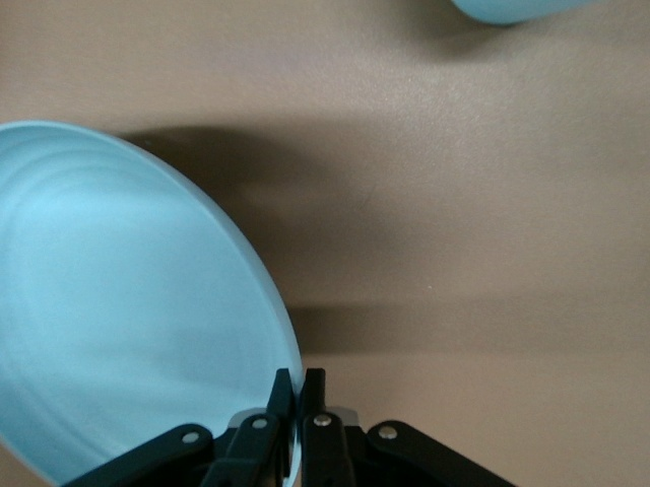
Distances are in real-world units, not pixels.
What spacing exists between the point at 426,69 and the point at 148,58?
11.9cm

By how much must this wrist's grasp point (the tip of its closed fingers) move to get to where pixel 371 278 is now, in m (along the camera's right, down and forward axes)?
(0.032, -0.043, 0.030)

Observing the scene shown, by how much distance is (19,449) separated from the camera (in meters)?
0.187

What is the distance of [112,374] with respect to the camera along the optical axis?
0.641 feet

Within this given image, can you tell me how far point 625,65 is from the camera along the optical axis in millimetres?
163

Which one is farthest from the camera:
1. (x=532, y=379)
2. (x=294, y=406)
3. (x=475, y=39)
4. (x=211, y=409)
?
(x=532, y=379)

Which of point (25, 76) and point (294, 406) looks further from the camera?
point (25, 76)

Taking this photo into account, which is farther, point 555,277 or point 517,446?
point 517,446

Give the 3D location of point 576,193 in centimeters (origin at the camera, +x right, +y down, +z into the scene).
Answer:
(11.4, -2.4, 17.9)

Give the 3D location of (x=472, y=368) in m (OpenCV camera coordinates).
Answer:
(0.076, 0.065, 0.206)

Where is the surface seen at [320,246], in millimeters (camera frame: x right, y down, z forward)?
(-3, 0, 191)

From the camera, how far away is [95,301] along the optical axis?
0.610 feet

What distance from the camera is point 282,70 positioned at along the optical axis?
0.552ft

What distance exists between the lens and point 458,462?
96 mm

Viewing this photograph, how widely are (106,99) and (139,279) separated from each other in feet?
0.269

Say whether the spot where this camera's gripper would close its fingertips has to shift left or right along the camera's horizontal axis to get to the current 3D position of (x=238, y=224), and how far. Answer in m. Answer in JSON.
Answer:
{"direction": "left", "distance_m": 0.032}

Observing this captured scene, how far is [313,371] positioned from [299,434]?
0.027m

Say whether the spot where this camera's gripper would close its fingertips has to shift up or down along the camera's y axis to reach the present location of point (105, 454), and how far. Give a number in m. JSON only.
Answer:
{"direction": "down", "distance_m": 0.045}

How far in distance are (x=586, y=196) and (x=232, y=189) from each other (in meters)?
0.164

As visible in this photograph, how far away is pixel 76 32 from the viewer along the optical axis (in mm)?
167

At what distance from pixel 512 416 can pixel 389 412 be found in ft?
0.221

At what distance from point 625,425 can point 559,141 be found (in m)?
0.161

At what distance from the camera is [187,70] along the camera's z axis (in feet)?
0.556

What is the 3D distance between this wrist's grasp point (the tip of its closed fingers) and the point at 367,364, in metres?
0.054

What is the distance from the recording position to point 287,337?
14.5 cm

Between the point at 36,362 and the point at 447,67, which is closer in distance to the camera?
the point at 447,67

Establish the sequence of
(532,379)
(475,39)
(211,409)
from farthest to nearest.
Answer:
(532,379)
(211,409)
(475,39)
